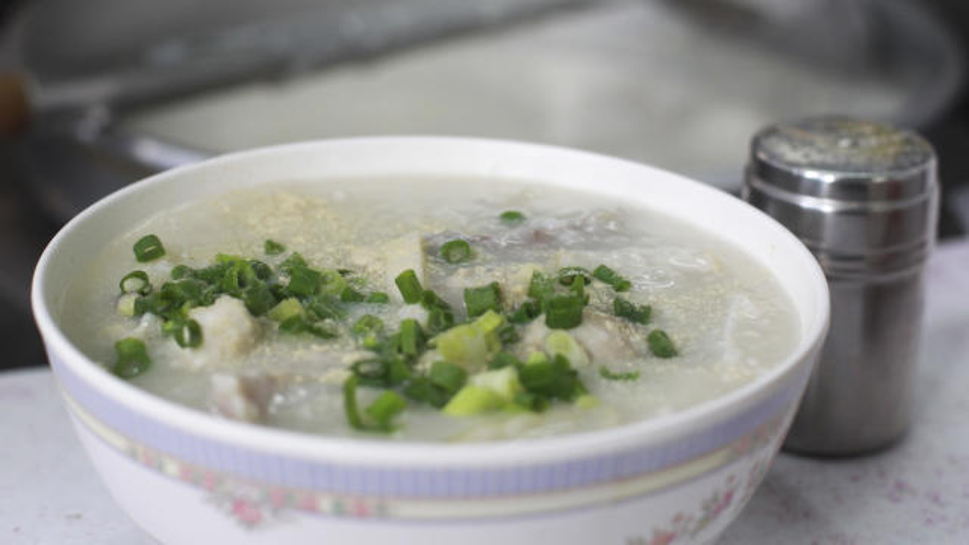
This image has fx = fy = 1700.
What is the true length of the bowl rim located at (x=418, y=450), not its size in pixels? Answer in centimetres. Approximately 14.1 centimetres
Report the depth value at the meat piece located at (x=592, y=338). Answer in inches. Approximately 14.3 inches
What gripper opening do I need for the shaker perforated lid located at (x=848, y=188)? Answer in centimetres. Approximately 5.1 centimetres
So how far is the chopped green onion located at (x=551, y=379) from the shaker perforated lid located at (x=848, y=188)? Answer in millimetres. Approximately 134 millimetres
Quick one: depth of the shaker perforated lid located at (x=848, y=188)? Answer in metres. Approximately 0.440 metres
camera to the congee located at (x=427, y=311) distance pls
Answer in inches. Approximately 14.9 inches
